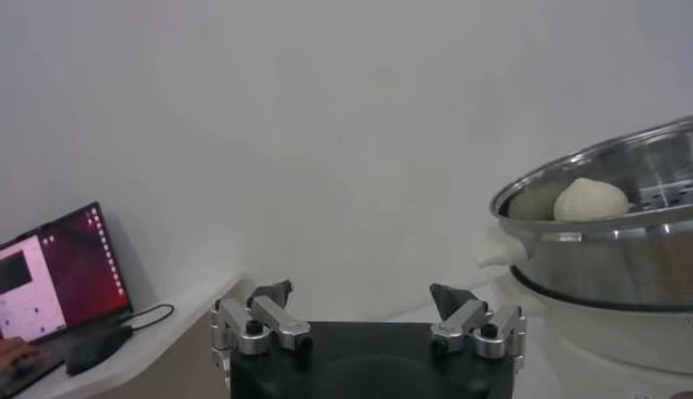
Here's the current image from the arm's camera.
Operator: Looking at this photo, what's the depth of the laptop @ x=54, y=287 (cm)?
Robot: Its depth is about 77.4 centimeters.
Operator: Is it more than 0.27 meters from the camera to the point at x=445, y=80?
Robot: Yes
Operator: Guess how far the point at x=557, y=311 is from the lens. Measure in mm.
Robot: The point at x=557, y=311 sits about 316 millimeters away.
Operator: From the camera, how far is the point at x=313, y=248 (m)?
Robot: 0.732 meters or so.
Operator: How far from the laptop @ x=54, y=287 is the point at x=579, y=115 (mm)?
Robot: Just about 1124 millimeters.
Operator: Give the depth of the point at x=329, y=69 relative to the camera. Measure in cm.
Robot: Depth: 68.6 centimeters.
